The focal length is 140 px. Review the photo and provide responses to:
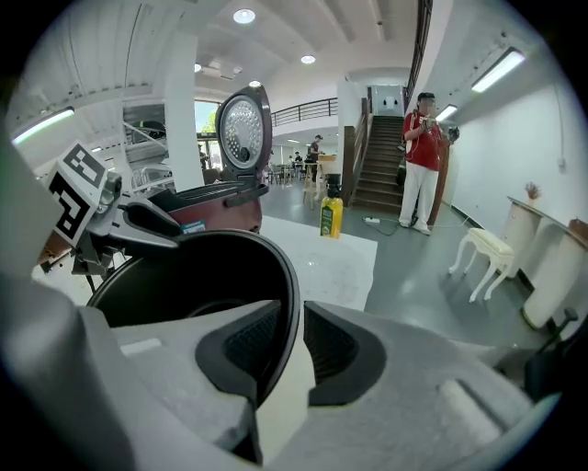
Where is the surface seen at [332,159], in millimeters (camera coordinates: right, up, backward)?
(720, 1261, -2201)

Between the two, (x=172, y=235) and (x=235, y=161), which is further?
(x=235, y=161)

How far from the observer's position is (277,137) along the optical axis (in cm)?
574.0

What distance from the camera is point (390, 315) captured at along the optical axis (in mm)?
667

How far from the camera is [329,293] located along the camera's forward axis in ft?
0.837

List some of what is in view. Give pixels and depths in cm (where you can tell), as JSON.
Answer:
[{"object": "staircase", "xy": [371, 180], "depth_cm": 235.9}, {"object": "person", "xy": [424, 153]}]

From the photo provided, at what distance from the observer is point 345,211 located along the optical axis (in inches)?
83.59

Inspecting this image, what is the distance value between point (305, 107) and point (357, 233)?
6.151 metres

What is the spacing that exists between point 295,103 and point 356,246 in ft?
23.323

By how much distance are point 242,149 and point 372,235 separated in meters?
1.543

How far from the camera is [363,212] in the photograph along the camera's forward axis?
201.3cm

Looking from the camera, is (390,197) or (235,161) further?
(390,197)

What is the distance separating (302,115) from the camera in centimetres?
491.1

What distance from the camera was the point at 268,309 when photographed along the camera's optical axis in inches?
3.40

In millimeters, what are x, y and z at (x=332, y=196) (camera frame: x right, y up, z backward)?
(103, 89, -333)

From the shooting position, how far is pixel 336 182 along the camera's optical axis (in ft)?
1.037

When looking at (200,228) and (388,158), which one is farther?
(388,158)

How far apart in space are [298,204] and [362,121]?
2.612 m
